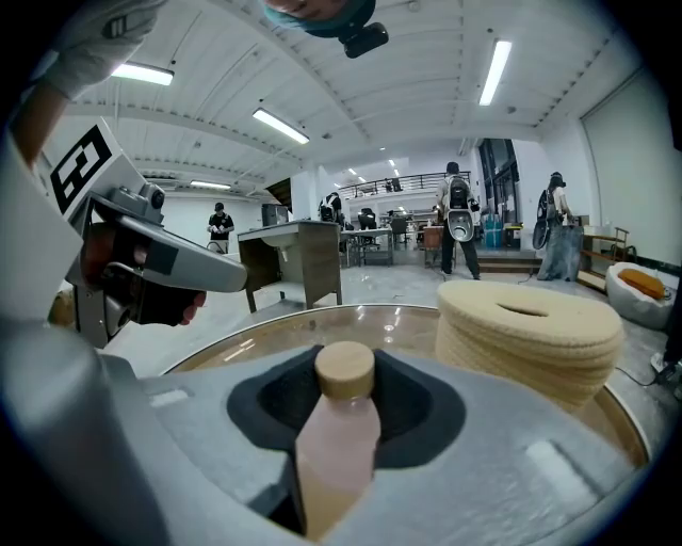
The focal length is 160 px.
Input: Find out if the point at [398, 299] is farther than 1.2 metres from the camera
A. Yes B. No
Output: A.
Input: For this image, determine the depth of the point at [380, 296].
A. 3.6 metres B. 1.8 metres C. 0.9 metres
Output: B.
Input: Please determine how far apart the point at [260, 240] and the point at [380, 296] are.
A. 0.4 metres B. 0.7 metres C. 0.2 metres D. 1.5 metres
Output: D.
Input: What is the distance between the camera and the point at [210, 162]?
A. 1.9 metres B. 3.0 metres C. 4.7 metres D. 1.2 metres
Output: B.
Input: The point at [260, 240] — depth?
A. 1.6 metres B. 2.3 metres
Output: A.
Input: What's the z-distance of the point at [339, 127] from the camera?
A. 4.4 metres B. 2.7 metres C. 1.7 metres D. 6.9 metres
Output: B.
Input: distance from camera to the point at [375, 140]?
A. 0.7 metres B. 1.5 metres C. 0.3 metres D. 3.1 metres
Output: D.
Input: please estimate depth for the point at [227, 318]
A. 11.4 metres B. 2.8 metres C. 1.4 metres D. 5.7 metres
Output: C.
